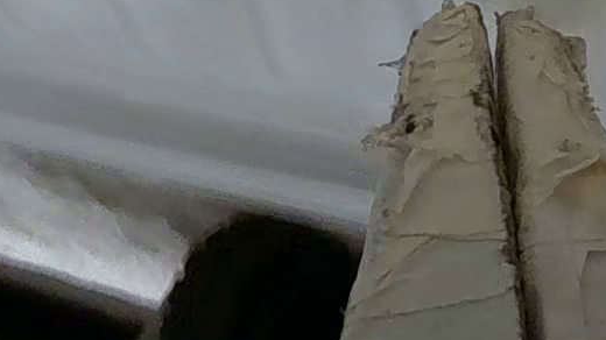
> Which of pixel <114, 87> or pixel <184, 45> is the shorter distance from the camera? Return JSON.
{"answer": "pixel <184, 45>"}
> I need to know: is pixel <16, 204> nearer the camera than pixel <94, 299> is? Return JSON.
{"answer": true}
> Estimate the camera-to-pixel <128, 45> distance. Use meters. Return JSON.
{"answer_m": 0.343}
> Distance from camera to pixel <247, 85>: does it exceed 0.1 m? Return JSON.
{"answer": true}
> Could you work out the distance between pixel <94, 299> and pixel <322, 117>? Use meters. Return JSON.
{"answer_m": 0.659}
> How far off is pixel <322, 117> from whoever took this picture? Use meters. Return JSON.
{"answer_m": 0.338}
